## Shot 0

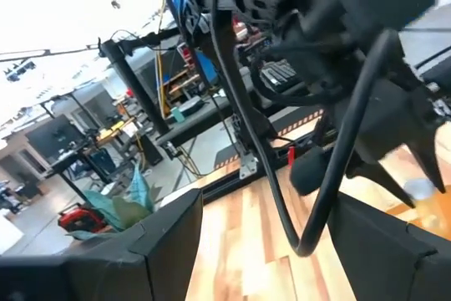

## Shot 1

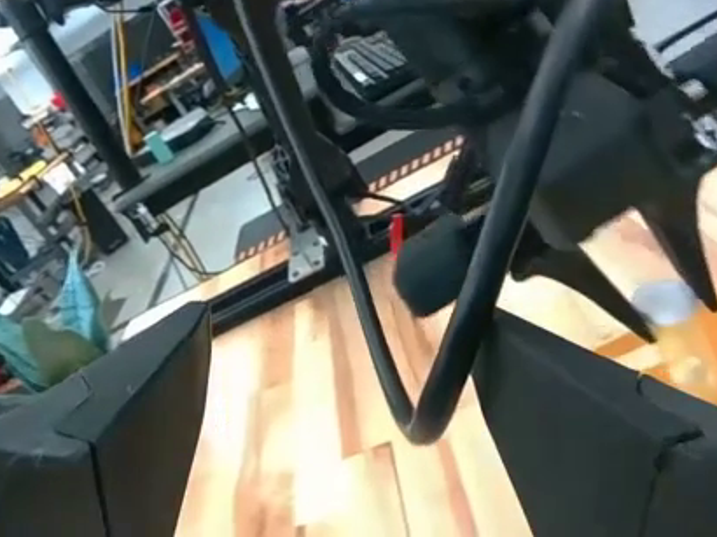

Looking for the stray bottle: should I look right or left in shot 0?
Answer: right
